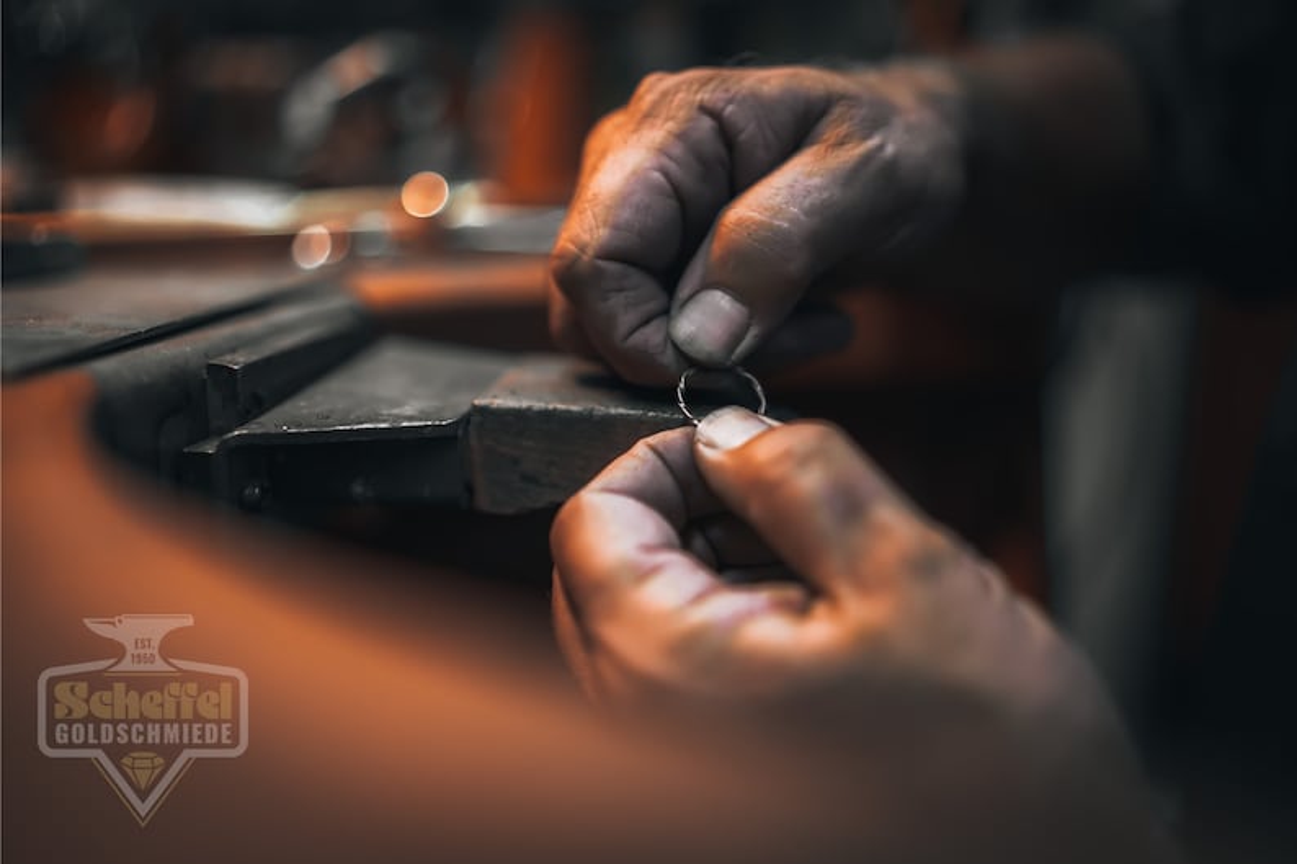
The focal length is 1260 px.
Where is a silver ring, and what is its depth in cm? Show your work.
Location: (727, 369)
Opposite edges: (677, 392), (762, 387)
Size in the image = √((762 − 677)² + (392 − 387)²) = 85 px
True size ≈ 2.0 cm
Distance from the camera = focal length × true size / size in the image = 1260 × 2.0 / 85 = 29.6 cm
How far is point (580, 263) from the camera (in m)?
0.29
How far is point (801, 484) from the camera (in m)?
0.22
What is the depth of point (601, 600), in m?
0.23
